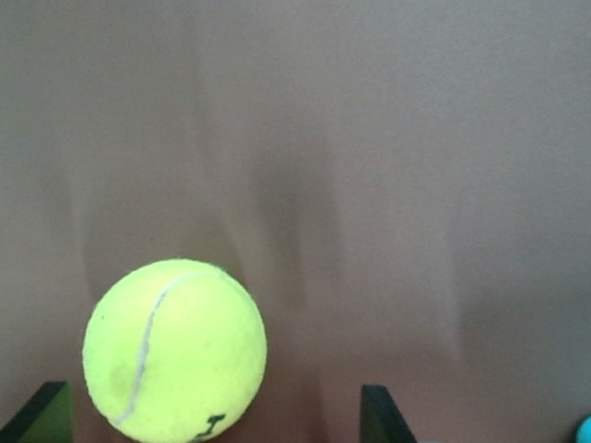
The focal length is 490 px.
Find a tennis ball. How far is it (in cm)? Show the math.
Pixel: (175, 345)
Edges: (83, 352), (265, 352)
Size in pixels = 265 − 83 = 182 px
Physical size ≈ 6.2 cm
Distance from the camera = focal length × physical size / size in pixels = 490 × 6.2 / 182 = 16.7 cm
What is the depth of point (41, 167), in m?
0.211
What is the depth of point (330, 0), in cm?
19.0
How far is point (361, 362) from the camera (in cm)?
20.2
